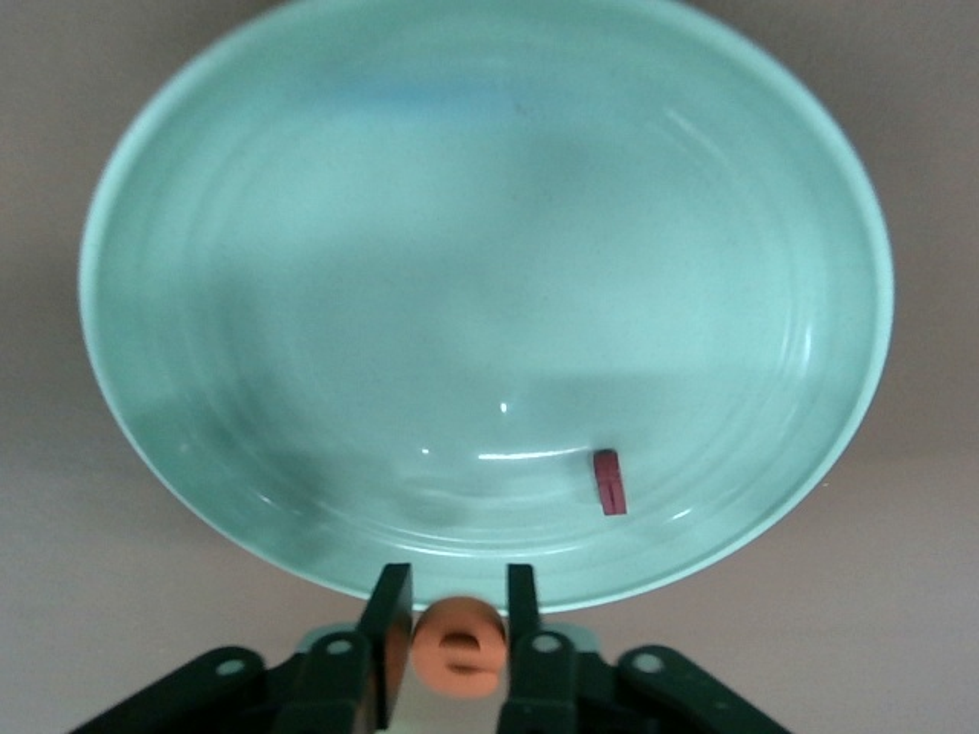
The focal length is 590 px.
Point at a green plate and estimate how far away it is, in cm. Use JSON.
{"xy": [230, 230], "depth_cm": 13.8}
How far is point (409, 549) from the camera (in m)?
0.210
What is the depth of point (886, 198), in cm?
14.6
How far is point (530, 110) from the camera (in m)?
0.125
